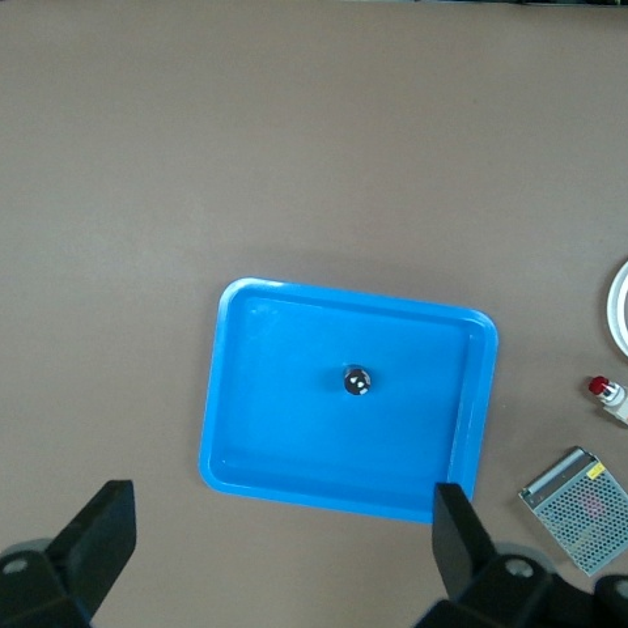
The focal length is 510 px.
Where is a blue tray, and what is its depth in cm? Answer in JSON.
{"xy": [289, 437], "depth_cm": 63.7}
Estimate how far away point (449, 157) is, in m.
0.620
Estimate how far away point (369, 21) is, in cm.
61.3
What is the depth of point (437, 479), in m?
0.638
